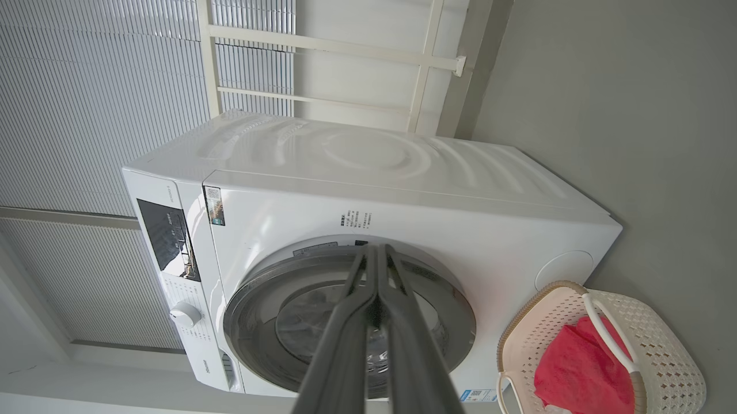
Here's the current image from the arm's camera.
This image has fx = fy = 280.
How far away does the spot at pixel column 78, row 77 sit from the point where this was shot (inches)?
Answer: approximately 45.8in
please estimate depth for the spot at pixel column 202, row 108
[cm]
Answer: approximately 125.2cm
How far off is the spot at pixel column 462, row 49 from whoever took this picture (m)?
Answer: approximately 1.128m
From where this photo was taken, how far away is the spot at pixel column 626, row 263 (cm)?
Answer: approximately 46.0cm
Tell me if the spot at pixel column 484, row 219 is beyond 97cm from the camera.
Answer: no
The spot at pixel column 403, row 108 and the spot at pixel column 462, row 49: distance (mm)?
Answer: approximately 327mm
